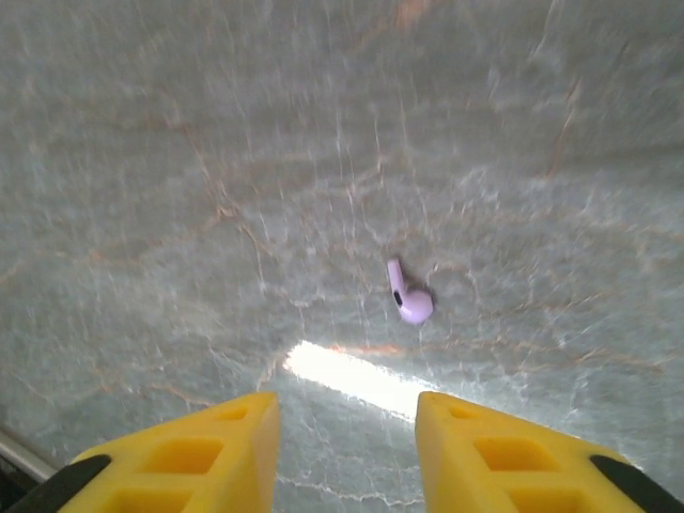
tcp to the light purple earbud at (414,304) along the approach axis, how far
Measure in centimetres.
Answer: about 10.0 cm
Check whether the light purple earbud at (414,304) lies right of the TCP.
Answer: yes
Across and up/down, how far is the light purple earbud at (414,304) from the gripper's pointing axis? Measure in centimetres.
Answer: right 3.2 cm and down 3.6 cm
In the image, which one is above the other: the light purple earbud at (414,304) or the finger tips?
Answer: the light purple earbud at (414,304)
